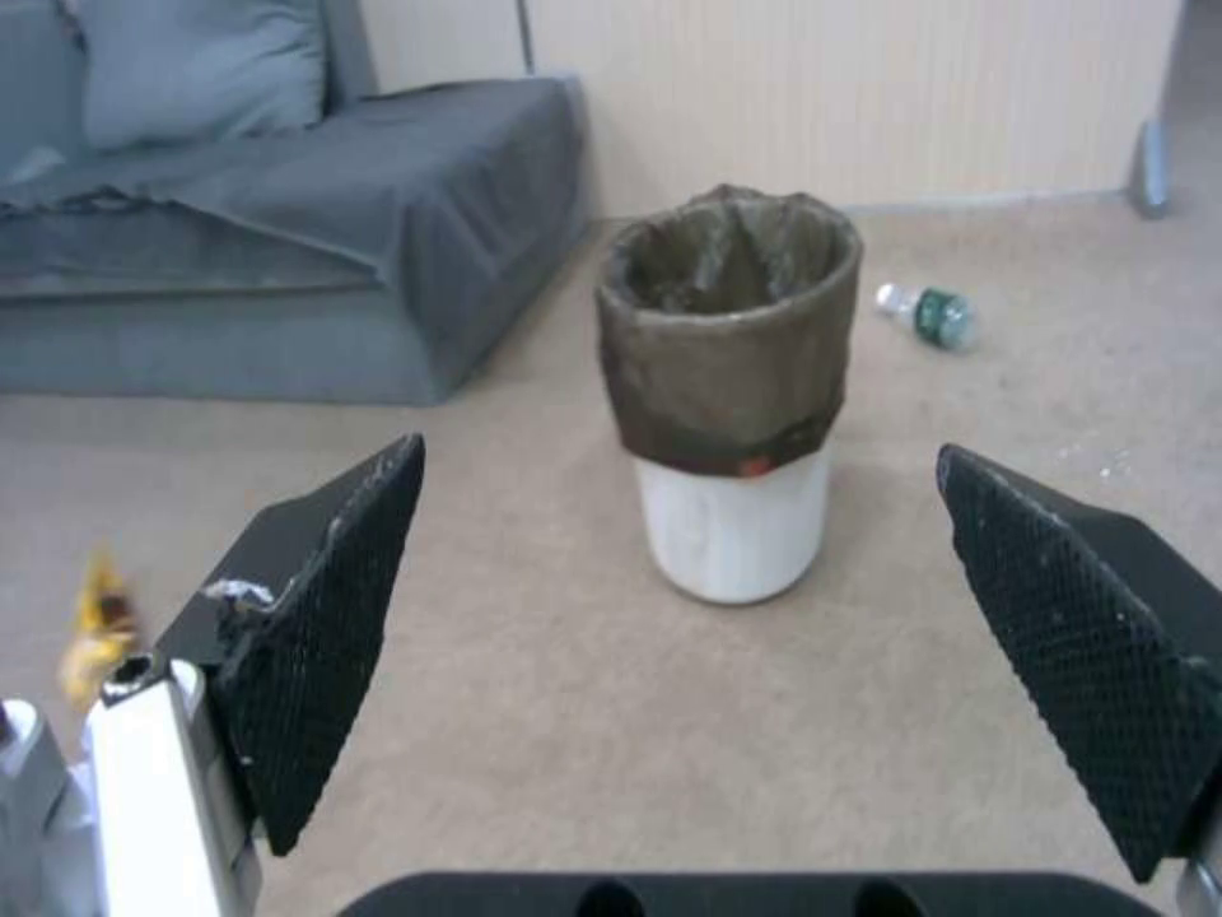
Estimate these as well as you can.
Based on the photo, the length of the bottle is estimated at 16.4 cm.
Measured from the camera, the bottle is 94.6 cm away.
